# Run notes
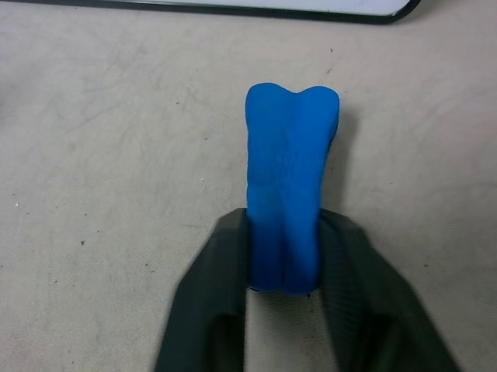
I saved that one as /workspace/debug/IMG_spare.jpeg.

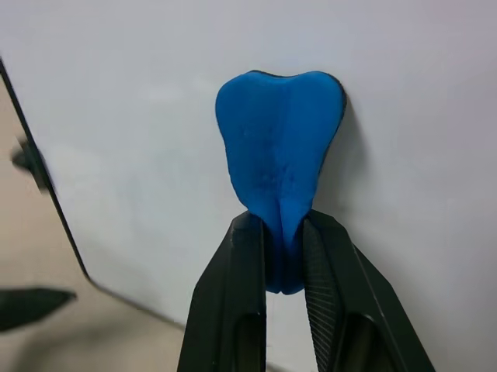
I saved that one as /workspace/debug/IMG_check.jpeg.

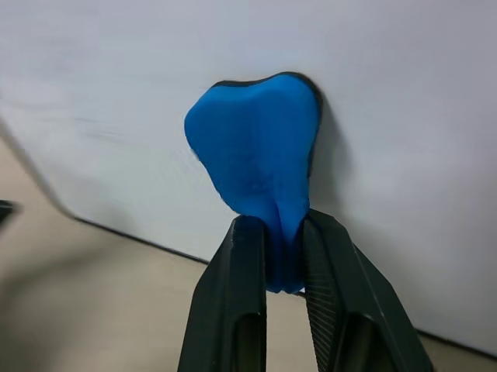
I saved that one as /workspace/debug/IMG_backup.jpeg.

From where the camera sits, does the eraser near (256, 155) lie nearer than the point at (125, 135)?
yes
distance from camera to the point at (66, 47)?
3.8 inches
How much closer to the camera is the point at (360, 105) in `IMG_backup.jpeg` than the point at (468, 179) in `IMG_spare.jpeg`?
1.4 inches
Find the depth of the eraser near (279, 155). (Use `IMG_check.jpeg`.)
3.4 inches
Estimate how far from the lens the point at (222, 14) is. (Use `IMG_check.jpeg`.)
3.4 inches
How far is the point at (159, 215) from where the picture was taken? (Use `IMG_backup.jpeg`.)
6.1 inches
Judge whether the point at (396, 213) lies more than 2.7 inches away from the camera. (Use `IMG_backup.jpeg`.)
yes
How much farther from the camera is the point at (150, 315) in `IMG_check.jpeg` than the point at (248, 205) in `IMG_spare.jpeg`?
4.8 inches
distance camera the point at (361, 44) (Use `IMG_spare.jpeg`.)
5.4 inches
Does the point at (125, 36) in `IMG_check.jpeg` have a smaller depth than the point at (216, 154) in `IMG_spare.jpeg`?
yes
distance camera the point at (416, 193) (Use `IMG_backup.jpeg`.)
3.5 inches
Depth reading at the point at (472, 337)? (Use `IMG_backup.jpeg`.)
5.2 inches
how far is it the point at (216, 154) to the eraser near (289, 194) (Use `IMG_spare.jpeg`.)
1.8 inches
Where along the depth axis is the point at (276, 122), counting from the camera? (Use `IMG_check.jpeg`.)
3.4 inches
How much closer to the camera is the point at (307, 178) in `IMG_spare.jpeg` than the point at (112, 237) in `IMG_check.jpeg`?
3.4 inches
